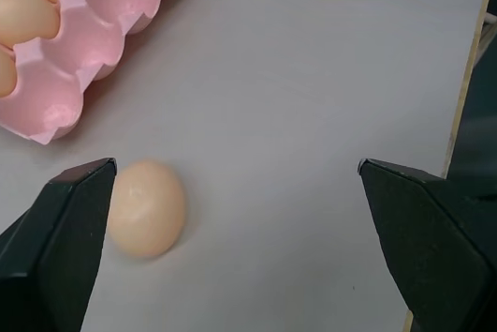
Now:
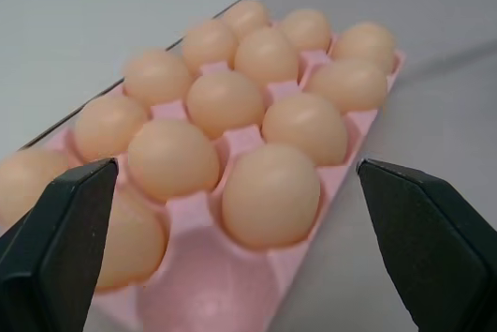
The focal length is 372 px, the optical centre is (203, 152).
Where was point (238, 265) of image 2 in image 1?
[66, 84]
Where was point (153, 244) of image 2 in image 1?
[3, 72]
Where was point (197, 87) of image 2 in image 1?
out of view
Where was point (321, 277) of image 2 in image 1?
[130, 91]
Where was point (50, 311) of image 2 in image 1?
on the gripper
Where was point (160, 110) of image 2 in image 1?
out of view
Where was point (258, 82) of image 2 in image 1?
out of view
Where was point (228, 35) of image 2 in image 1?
out of view
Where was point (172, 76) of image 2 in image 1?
out of view
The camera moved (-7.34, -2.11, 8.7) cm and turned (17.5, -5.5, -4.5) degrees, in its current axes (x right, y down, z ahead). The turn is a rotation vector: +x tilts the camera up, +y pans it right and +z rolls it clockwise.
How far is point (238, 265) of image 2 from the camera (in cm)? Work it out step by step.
Match in image 1: (66, 84)
Lens distortion: small
Without the rotation = (66, 84) rotated by (-17.5, 5.5, 4.5) degrees = (108, 190)
Shift in x = 108 - 238 = -130 px
Pixels from centre = 108 - 203 = -95 px
Depth = (focal length * move right - pixels from centre * move ahead) / shift = (372 * (-7.34) - (-95) * 8.7) / (-130) = (-2730.48 - (-826.5)) / (-130) = -1903.98 / (-130) = 14.6 cm
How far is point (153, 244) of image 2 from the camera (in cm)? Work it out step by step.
Match in image 1: (3, 72)
Lens distortion: small
Without the rotation = (3, 72) rotated by (-17.5, 5.5, 4.5) degrees = (53, 175)
Shift in x = 53 - 153 = -100 px
Pixels from centre = 53 - 203 = -150 px
Depth = (focal length * move right - pixels from centre * move ahead) / shift = (372 * (-7.34) - (-150) * 8.7) / (-100) = (-2730.48 - (-1305)) / (-100) = -1425.48 / (-100) = 14.3 cm
